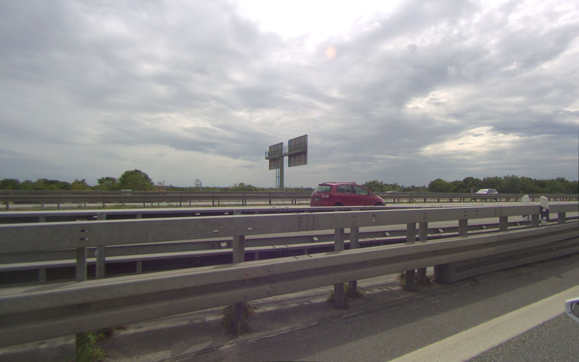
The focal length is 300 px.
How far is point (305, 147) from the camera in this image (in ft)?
144

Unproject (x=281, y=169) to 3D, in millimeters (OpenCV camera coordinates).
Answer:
(-1741, -2201, 49628)

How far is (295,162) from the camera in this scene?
152 ft

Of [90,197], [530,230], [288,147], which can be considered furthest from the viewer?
[288,147]

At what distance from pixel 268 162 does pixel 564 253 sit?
1977 inches

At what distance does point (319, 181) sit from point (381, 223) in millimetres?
9962

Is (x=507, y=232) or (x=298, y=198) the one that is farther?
(x=298, y=198)

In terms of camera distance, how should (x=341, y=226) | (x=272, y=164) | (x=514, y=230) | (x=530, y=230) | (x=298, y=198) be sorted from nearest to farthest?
(x=341, y=226) → (x=514, y=230) → (x=530, y=230) → (x=298, y=198) → (x=272, y=164)

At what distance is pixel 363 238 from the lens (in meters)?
4.36

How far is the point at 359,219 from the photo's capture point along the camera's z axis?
143 inches

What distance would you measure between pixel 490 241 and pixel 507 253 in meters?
1.18

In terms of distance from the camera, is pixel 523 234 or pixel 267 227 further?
pixel 523 234

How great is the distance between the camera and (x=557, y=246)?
635 cm

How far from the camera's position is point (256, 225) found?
2.94m

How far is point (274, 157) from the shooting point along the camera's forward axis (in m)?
53.4

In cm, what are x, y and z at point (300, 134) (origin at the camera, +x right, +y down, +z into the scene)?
(131, -710, 4519)

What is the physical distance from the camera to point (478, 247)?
4.57 meters

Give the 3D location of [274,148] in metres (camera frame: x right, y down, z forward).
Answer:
(-3.10, -6.02, 53.37)

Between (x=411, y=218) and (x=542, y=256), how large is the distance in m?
4.56

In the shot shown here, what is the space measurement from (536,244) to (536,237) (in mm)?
465

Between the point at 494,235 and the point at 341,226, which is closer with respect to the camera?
the point at 341,226

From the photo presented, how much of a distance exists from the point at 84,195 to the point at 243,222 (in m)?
16.6

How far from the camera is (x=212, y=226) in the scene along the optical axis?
2713 mm
